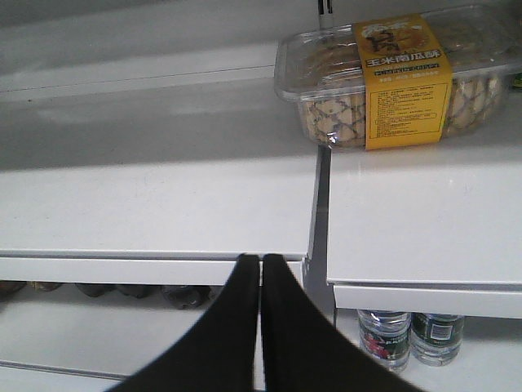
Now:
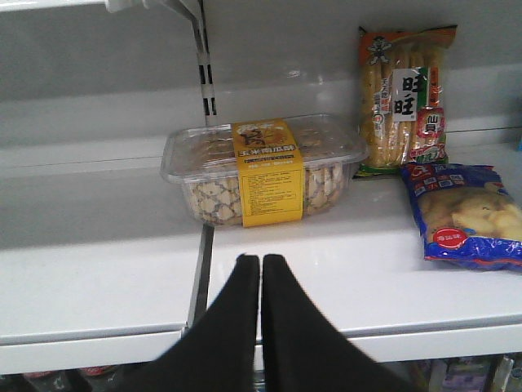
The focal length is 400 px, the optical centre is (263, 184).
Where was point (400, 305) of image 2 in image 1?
out of view
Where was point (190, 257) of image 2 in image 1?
[306, 182]
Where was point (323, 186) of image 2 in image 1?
[472, 102]
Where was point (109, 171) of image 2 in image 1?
[216, 82]
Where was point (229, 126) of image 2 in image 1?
[351, 28]
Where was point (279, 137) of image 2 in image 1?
[417, 40]
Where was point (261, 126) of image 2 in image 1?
[392, 25]
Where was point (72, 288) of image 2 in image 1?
[191, 208]
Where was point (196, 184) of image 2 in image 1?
[314, 102]
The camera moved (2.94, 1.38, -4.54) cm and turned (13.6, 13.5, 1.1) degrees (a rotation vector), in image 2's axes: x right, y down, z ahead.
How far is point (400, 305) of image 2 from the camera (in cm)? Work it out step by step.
Match in image 1: out of view, so can't triangulate
Depth ≈ 35.1 cm
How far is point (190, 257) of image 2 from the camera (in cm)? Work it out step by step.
Match in image 1: (306, 182)
Lens distortion: small
With the camera's turn undone = (306, 182) rotated by (-13.6, -13.5, -1.1) degrees = (212, 279)
Disparity in x = 212 - 190 = 22 px
Pixels from centre = 212 - 263 = -51 px
Depth = (focal length * move right - pixels from centre * move ahead) / disparity = (400 * 2.94 - (-51) * (-4.54)) / 22 = (1176 - 231.54) / 22 = 944.46 / 22 = 42.9 cm
